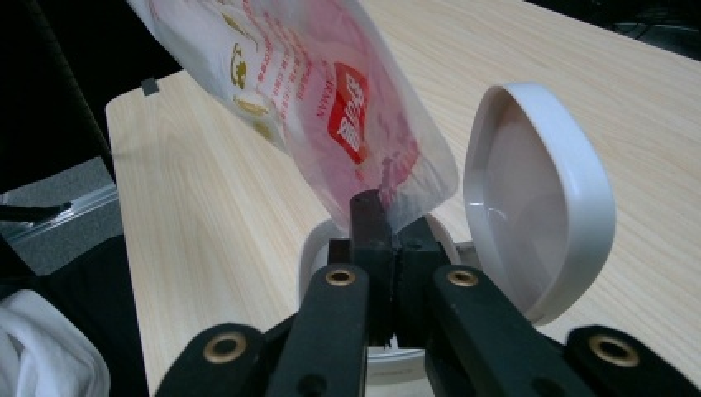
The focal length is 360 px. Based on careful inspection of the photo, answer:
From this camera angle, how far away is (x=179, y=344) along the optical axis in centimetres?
26.3

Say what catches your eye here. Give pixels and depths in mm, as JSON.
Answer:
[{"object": "pouch", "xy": [331, 106], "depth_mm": 121}]

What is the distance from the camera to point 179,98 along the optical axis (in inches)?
19.21

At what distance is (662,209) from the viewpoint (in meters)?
0.28

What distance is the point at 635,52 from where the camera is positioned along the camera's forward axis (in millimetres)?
406

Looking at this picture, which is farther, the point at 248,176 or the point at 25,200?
the point at 25,200

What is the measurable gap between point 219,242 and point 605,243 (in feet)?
0.96

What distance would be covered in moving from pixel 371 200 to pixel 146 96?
1.692 feet

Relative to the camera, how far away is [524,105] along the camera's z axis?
0.10 metres

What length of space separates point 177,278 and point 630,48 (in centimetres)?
53.7

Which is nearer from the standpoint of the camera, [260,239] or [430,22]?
[260,239]

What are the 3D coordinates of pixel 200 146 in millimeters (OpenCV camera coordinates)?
(-172, -60, 413)

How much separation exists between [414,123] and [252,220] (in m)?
0.27

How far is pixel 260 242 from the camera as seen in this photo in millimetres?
312

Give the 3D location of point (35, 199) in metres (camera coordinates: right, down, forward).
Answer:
(-1.177, 0.004, 1.335)

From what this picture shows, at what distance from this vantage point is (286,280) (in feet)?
0.93

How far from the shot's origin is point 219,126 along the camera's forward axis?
43.3cm

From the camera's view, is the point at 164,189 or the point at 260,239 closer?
the point at 260,239
